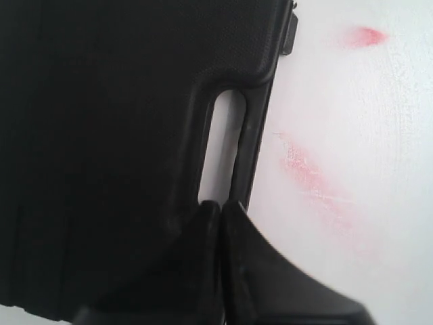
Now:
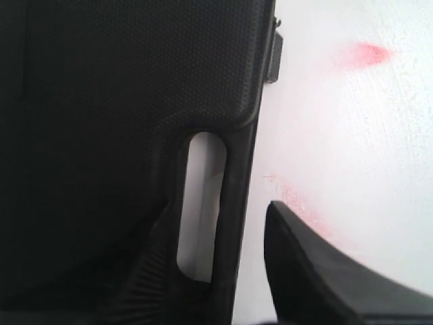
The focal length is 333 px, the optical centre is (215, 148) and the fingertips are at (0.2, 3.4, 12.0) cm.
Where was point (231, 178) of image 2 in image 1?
[248, 125]
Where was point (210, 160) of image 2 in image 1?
[231, 114]
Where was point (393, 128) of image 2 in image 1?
[384, 98]
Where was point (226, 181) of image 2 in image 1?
[244, 128]
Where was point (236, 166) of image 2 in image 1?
[253, 116]
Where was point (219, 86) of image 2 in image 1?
[245, 48]
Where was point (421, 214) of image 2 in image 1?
[403, 171]
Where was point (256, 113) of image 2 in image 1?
[272, 73]
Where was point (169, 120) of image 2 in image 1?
[204, 73]
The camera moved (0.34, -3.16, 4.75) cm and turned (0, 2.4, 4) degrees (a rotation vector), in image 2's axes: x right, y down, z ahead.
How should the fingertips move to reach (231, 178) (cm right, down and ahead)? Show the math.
In image 1: (248, 125)
Lens distortion: small
Without the rotation = (248, 125) rotated by (0, -2.4, -4) degrees = (232, 123)
Parallax in y = 123 - 178 = -55 px
Pixels from centre = 123 - 148 = -25 px
Depth = (focal length * move down - pixels from centre * move ahead) / parallax = (333 * (-3.16) - (-25) * 4.75) / (-55) = (-1052.28 - (-118.75)) / (-55) = -933.53 / (-55) = 17.0 cm
Right of the camera = (x - centre x) * depth / focal length = (231 - 215) * 17.0 / 333 = 0.8 cm
Down from the camera = (y - centre y) * depth / focal length = (178 - 148) * 17.0 / 333 = 1.5 cm
From the fingertips = (right, down, depth) - fingertips = (0.8, 1.5, 17.0) - (0.2, 3.4, 12.0) = (0.6, -1.9, 5.0) cm
Would closing now pinch that exact spot? no
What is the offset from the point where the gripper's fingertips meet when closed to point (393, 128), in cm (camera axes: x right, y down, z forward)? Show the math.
In image 1: (384, 98)
Lens distortion: small
Without the rotation = (384, 98) rotated by (0, -2.4, -4) degrees = (363, 88)
Parallax in y = 88 - 128 = -40 px
Pixels from centre = 88 - 148 = -60 px
Depth = (focal length * move down - pixels from centre * move ahead) / parallax = (333 * (-3.16) - (-60) * 4.75) / (-40) = (-1052.28 - (-285)) / (-40) = -767.28 / (-40) = 19.2 cm
Right of the camera = (x - centre x) * depth / focal length = (393 - 215) * 19.2 / 333 = 10.3 cm
Down from the camera = (y - centre y) * depth / focal length = (128 - 148) * 19.2 / 333 = -1.2 cm
From the fingertips = (right, down, depth) - fingertips = (10.3, -1.2, 19.2) - (0.2, 3.4, 12.0) = (10.1, -4.6, 7.2) cm
Would closing now pinch that exact spot? no
